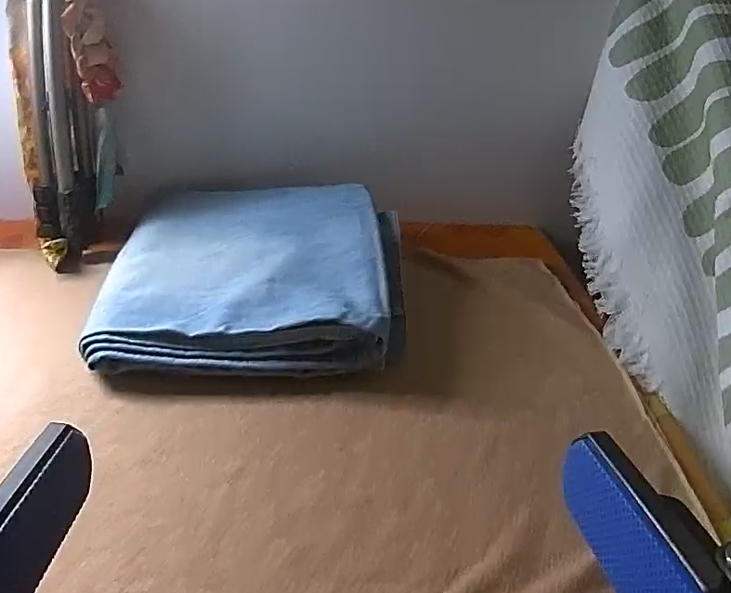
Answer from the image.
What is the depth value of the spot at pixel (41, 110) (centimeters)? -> 44.5 centimeters
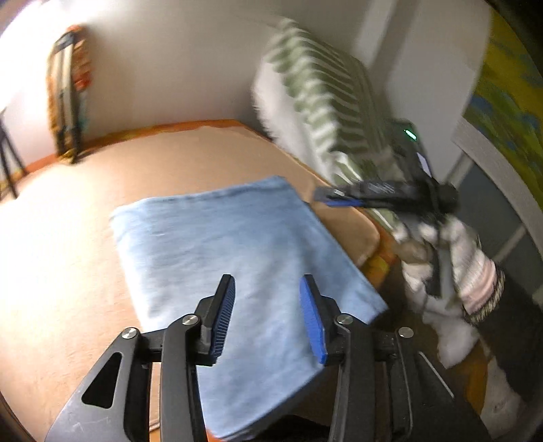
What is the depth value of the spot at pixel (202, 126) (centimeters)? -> 51.9 centimeters
